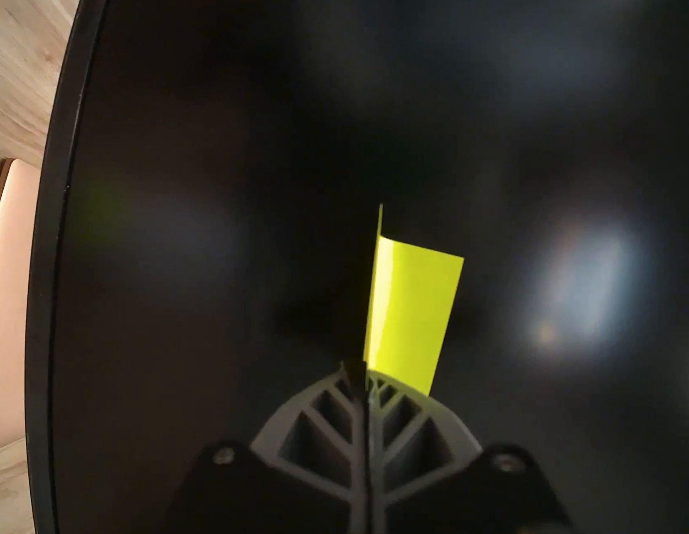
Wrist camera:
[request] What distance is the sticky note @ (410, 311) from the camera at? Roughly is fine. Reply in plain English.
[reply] 15 cm or so.
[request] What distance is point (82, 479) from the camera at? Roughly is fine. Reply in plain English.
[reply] 16 cm or so.
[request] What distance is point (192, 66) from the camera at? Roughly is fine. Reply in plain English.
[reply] 14 cm or so.
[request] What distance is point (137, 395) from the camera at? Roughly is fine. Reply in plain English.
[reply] 15 cm or so.
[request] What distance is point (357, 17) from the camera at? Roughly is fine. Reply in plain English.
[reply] 14 cm or so.
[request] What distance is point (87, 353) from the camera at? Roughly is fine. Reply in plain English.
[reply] 15 cm or so.
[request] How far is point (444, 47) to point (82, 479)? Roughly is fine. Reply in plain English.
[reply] Straight line: 23 cm.
